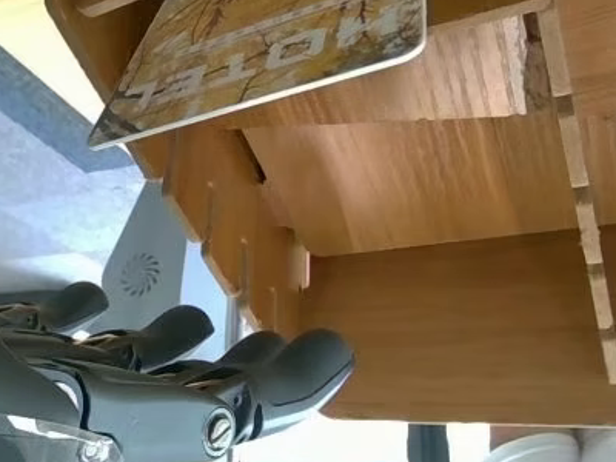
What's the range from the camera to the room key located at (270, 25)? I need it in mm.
That's 103 mm.

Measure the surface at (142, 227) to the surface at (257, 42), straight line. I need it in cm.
I get 128.2 cm.

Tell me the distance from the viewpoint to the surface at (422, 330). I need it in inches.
About 9.2 in from the camera.

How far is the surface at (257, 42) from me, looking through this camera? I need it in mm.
It's roughly 101 mm from the lens.

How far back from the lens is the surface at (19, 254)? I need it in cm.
Depth: 260.0 cm.

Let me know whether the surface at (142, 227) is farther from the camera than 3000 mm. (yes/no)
No

